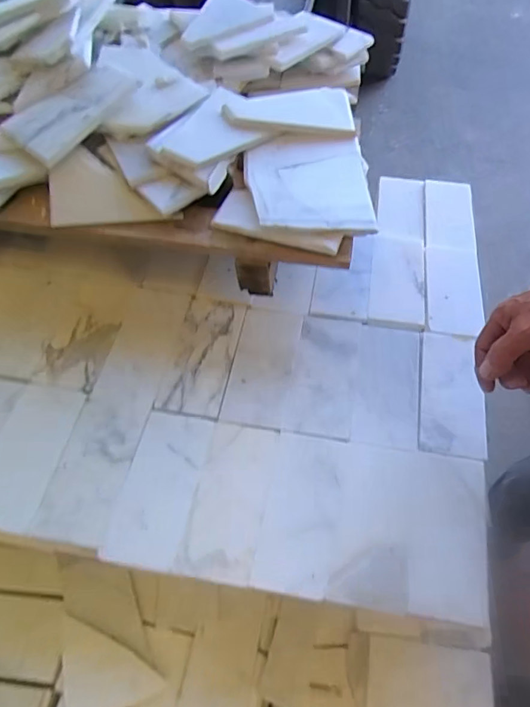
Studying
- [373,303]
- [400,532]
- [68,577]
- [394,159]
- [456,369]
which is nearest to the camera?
[400,532]

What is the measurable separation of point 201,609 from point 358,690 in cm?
20.5

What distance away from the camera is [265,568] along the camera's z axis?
493 millimetres

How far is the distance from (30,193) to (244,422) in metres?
0.36

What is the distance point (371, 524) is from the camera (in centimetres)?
50.2

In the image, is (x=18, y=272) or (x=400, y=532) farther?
(x=18, y=272)

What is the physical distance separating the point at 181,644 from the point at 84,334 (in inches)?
15.34

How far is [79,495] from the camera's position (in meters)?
0.54

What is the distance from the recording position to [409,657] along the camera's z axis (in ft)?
1.97

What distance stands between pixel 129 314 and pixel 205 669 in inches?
16.87

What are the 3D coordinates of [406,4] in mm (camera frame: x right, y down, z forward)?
(589, -1469, 1760)

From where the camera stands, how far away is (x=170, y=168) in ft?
1.66

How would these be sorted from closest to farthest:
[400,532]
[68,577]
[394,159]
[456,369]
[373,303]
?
[400,532]
[456,369]
[373,303]
[68,577]
[394,159]

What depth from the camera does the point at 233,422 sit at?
0.56m

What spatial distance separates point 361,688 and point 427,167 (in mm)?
1838

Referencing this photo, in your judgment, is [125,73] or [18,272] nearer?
[125,73]

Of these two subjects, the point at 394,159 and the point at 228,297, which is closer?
the point at 228,297

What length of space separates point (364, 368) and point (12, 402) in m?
0.41

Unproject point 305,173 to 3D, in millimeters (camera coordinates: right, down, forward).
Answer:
(46, -206, 514)

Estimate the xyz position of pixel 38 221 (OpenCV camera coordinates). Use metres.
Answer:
(-0.257, -0.155, 0.561)

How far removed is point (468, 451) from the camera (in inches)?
20.39

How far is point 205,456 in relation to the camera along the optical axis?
55.0 centimetres

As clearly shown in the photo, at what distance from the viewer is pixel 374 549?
0.49 metres
